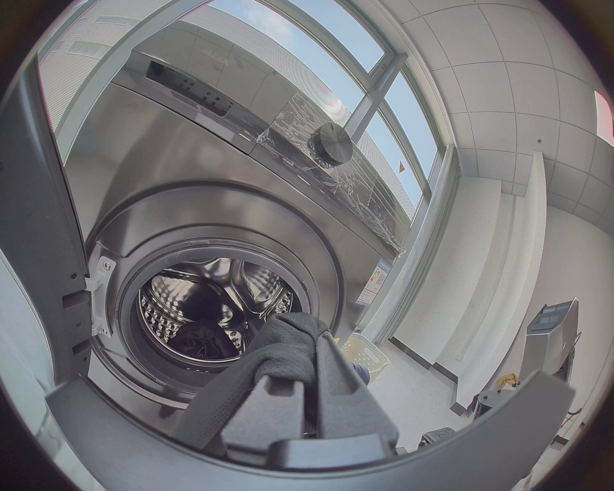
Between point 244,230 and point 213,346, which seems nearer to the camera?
point 244,230

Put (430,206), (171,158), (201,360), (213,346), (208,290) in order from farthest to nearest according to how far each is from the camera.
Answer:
(430,206) → (208,290) → (213,346) → (201,360) → (171,158)

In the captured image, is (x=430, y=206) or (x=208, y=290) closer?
(x=208, y=290)

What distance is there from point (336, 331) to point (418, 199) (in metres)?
2.236

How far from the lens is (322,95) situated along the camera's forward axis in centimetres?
92.2

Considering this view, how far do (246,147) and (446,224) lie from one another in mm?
2757

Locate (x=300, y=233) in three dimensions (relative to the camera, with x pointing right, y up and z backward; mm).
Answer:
(-9, 17, -236)

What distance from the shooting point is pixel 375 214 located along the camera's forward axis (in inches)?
10.81

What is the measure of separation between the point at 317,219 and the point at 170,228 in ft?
0.609

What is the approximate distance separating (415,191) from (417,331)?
1.830m

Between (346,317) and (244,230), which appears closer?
(244,230)

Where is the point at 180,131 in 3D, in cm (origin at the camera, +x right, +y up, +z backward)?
(-12.9, 11.7, -12.4)

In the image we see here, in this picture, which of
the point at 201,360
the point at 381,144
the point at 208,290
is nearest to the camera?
the point at 201,360

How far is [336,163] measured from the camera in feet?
0.665

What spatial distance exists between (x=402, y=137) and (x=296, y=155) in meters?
1.812

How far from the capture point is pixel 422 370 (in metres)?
1.473

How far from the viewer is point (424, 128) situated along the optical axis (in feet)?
5.065

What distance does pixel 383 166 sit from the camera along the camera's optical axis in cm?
135.9

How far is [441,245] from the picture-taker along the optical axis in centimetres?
194.9

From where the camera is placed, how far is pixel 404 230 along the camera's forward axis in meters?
0.350

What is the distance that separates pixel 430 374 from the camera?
141.4 cm

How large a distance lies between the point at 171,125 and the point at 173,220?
0.103 meters

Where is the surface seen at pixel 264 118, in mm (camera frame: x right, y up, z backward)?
(-45, 139, -151)
